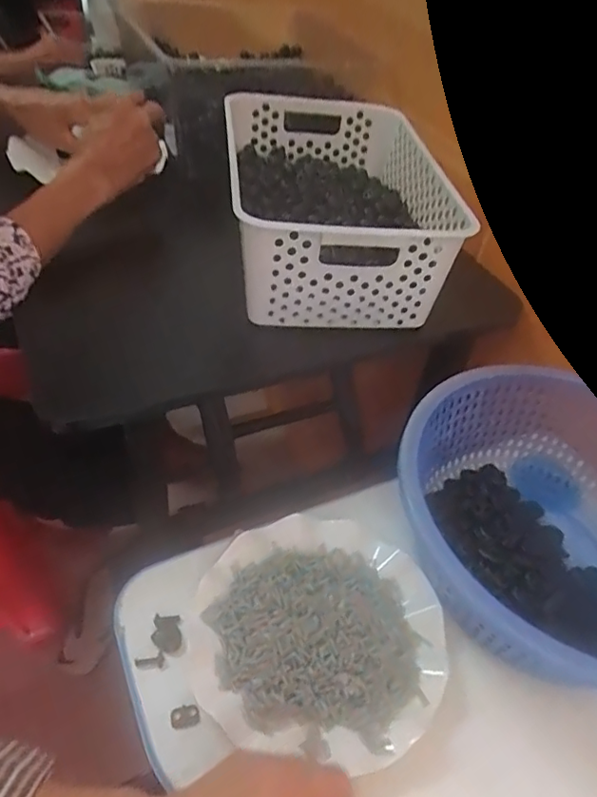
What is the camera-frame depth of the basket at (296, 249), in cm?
59.4
